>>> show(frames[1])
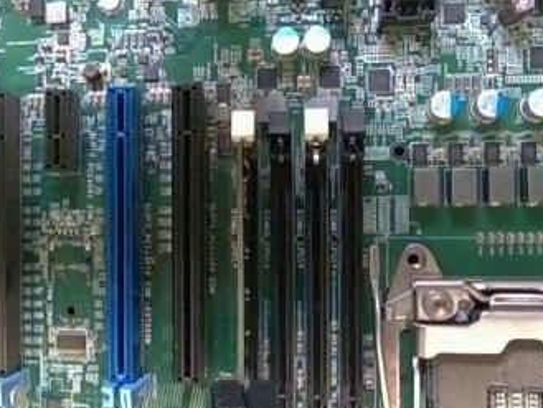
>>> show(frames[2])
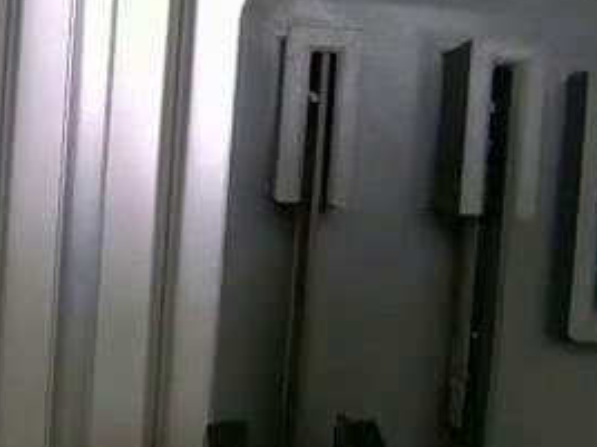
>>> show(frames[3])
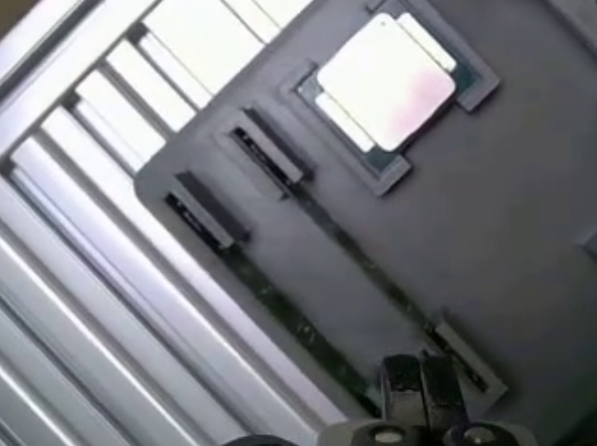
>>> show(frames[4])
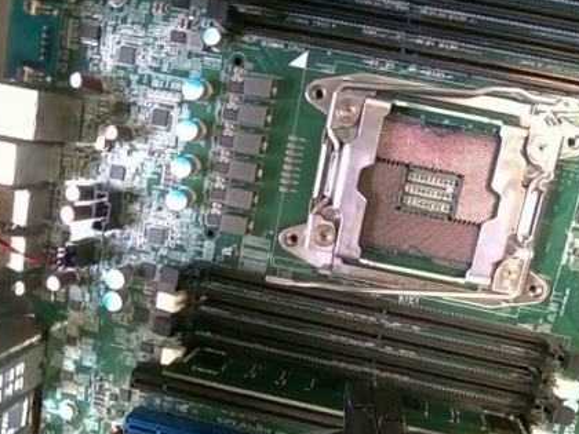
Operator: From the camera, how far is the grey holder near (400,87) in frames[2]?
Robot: 196 millimetres.
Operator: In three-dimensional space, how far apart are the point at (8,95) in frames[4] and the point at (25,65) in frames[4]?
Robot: 26 millimetres.
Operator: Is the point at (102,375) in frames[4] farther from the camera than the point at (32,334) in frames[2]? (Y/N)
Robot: Y.
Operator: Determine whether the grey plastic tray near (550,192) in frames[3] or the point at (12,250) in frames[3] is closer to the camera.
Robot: The grey plastic tray near (550,192) in frames[3].
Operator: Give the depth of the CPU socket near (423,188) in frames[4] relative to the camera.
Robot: 198 millimetres.
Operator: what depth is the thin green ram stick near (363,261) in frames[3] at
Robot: 296 millimetres.
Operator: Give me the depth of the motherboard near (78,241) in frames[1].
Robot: 204 millimetres.
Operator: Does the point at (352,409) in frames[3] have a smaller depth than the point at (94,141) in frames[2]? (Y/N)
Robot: N.
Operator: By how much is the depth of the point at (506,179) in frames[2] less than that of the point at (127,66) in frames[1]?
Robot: 30 millimetres.
